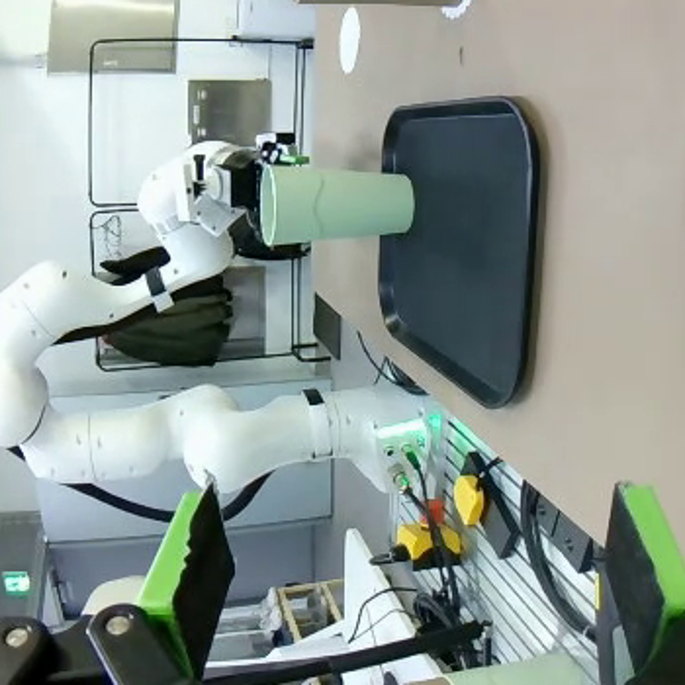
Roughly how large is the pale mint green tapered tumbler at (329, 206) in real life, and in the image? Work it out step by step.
True size: about 16.5 cm
Edges: (261, 206), (413, 206)
Apparent size = 413 - 261 = 152 px
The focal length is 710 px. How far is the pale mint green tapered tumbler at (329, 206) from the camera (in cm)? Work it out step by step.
Depth = focal length * true size / apparent size = 710 * 16.5 / 152 = 77.1 cm
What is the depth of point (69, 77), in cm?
385.7
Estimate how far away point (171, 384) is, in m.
4.317
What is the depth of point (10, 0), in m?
3.620
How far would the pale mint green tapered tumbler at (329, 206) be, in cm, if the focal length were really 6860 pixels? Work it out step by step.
Depth = focal length * true size / apparent size = 6860 * 16.5 / 152 = 744.7 cm
